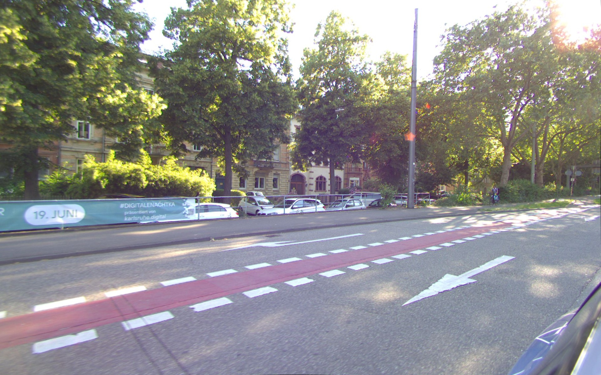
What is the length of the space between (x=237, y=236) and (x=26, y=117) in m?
8.42

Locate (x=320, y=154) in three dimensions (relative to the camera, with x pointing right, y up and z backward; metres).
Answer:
(2.47, 2.98, -32.39)

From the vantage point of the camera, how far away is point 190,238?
8215mm

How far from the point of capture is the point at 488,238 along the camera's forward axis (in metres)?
8.89

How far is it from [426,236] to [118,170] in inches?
858

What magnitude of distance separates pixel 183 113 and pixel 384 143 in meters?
17.6

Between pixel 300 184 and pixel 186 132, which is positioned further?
pixel 300 184

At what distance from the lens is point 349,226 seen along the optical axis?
11396 millimetres

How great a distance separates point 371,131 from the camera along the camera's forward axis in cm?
2800

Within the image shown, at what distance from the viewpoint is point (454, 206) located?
20.5m

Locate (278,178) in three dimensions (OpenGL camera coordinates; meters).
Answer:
(-2.40, 0.70, -41.72)

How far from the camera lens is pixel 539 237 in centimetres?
927

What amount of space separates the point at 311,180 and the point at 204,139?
27537mm

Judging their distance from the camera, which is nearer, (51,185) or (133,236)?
(133,236)

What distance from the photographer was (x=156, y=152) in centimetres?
3033

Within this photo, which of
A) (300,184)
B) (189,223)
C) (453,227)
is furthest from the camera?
(300,184)

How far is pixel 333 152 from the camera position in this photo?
85.6 ft

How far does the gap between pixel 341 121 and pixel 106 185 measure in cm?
1808

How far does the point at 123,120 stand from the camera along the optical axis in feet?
46.8

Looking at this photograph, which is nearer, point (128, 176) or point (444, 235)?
point (444, 235)

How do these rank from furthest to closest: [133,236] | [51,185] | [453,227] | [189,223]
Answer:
[51,185], [453,227], [189,223], [133,236]

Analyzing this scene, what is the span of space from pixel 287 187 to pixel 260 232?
3276 cm

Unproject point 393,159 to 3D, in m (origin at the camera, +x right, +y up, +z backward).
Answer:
(10.76, 2.63, -34.46)
